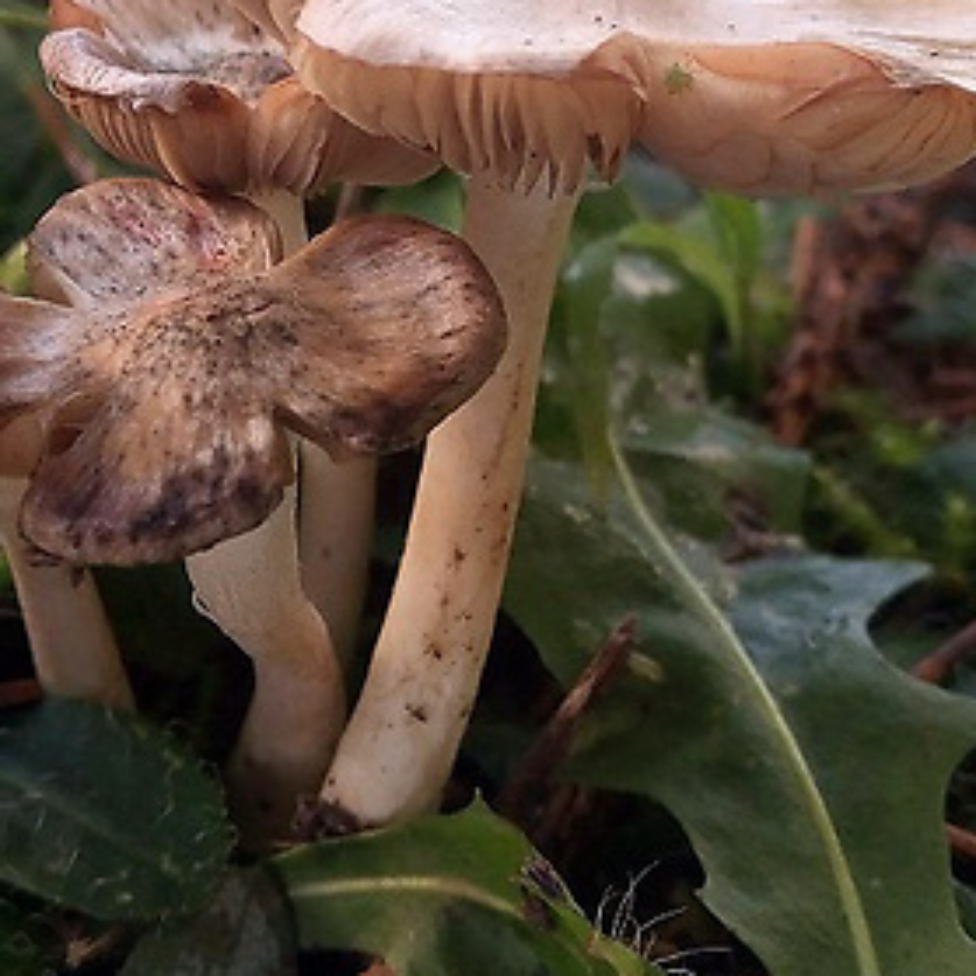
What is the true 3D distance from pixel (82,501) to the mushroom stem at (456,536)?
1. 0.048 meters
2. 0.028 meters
2
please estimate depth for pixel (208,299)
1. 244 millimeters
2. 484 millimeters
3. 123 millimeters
3
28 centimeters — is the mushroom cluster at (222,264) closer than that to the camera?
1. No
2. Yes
2
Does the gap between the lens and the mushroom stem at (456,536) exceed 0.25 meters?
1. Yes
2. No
2
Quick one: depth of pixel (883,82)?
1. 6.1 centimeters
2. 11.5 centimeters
2
